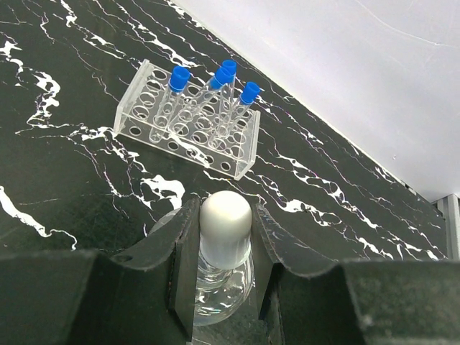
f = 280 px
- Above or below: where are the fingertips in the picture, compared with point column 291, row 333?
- In the picture, the fingertips are above point column 291, row 333.
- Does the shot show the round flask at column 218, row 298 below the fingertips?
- Yep.
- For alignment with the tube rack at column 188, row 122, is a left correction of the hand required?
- yep
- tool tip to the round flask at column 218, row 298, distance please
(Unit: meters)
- 0.058 meters in a straight line.
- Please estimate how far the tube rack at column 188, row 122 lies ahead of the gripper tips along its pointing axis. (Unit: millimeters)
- It's 133 millimeters.
